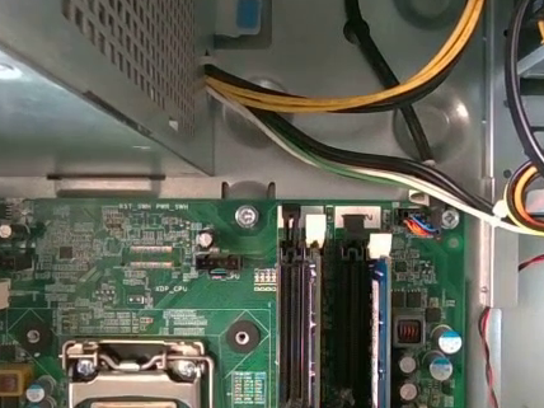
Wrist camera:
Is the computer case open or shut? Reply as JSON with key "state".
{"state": "open"}

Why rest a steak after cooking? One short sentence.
Resting helps the meat hold on to its juices when it is cut.

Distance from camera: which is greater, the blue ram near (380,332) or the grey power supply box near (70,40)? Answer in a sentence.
The blue ram is the more distant one.

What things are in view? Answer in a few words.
Motherboard, RAM sticks, CPU socket, cables, metal case

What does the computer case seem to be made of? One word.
Metal

